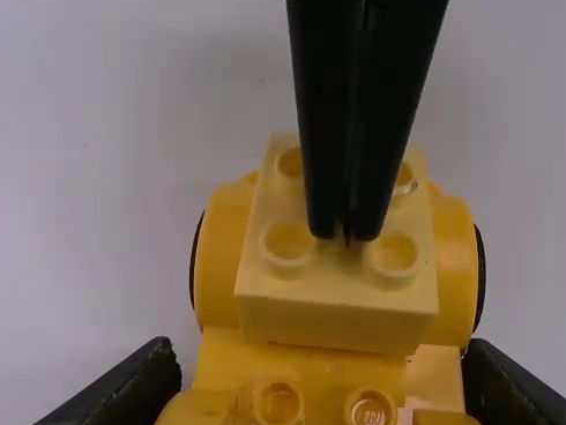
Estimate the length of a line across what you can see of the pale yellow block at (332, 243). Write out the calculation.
Real size ≈ 3.2 cm
Opposite edges: (247, 233), (436, 257)
Size in the image = √((436 - 247)² + (257 - 233)²) = 191 px
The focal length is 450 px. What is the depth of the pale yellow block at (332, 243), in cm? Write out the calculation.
Depth = focal length × real size / size in the image = 450 × 3.2 / 191 = 7.5 cm
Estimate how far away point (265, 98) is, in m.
0.159
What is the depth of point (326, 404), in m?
0.081
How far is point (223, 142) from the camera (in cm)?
14.8
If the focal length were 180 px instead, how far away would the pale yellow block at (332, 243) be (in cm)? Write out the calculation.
Depth = focal length × real size / size in the image = 180 × 3.2 / 191 = 3.0 cm
